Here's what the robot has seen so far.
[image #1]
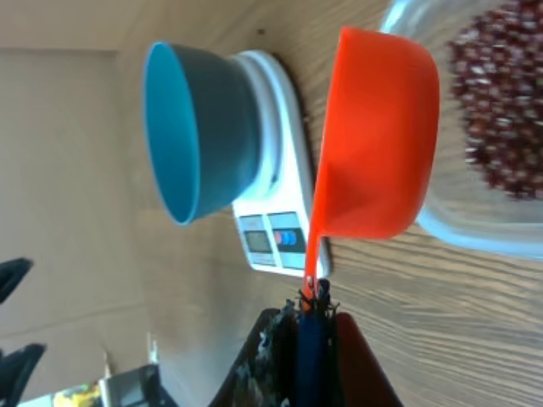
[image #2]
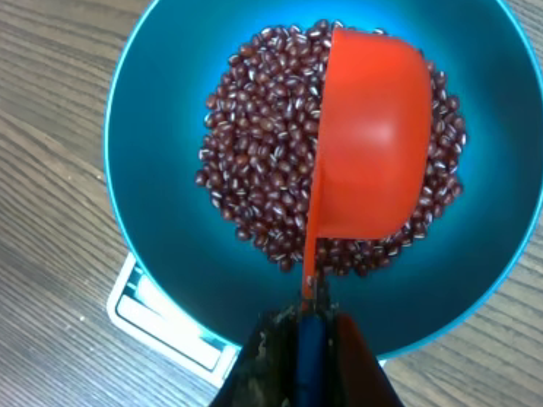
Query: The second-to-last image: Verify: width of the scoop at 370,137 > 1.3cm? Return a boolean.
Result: True
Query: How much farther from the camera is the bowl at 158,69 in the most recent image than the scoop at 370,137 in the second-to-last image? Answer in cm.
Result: 7.9cm
